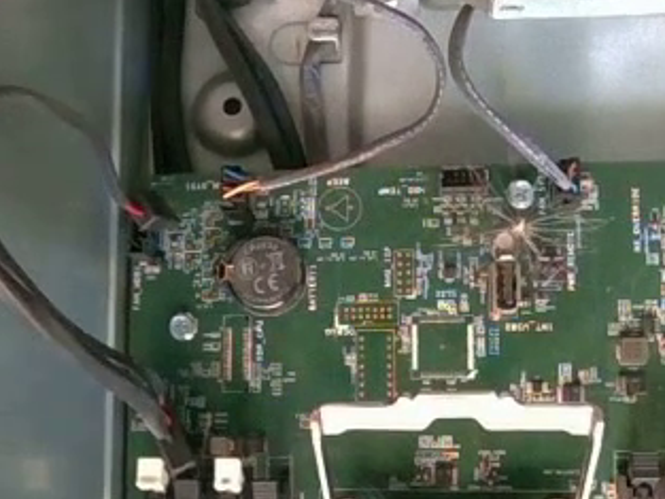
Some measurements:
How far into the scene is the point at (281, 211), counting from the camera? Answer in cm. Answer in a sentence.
The range from the camera to the point at (281, 211) is 24 cm.

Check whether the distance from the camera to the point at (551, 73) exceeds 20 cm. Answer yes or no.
yes

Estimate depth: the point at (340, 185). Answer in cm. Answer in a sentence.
The camera is separated from the point at (340, 185) by 24 cm.

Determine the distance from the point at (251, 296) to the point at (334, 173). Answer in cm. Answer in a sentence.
The distance from the point at (251, 296) to the point at (334, 173) is 4 cm.

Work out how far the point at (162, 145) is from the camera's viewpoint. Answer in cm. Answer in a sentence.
Seen from the camera, the point at (162, 145) lies at a depth of 26 cm.

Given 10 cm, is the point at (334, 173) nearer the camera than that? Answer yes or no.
no

